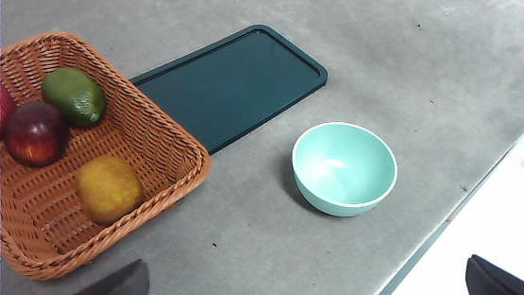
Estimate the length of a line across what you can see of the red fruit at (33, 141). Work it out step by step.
True size ≈ 6.8 cm
Opposite edges: (29, 164), (43, 101)
Apparent size = sqrt((43 - 29)^2 + (164 - 101)^2) = 65 px
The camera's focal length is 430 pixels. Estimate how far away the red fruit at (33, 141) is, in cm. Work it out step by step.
Depth = focal length * true size / apparent size = 430 * 6.8 / 65 = 45.0 cm
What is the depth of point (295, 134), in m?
0.57
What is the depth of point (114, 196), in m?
0.41
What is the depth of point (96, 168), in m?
0.42
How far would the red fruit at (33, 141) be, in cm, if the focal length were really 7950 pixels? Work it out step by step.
Depth = focal length * true size / apparent size = 7950 * 6.8 / 65 = 831.7 cm
